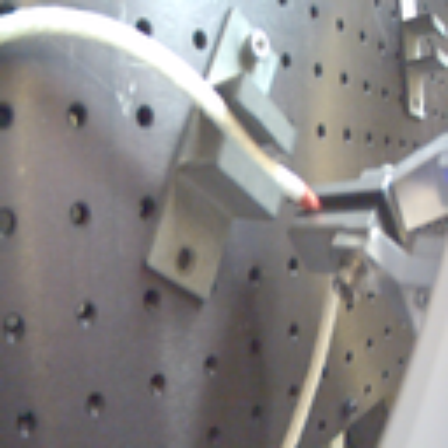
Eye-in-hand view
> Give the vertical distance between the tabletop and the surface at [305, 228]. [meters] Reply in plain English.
It's 0.036 meters up.
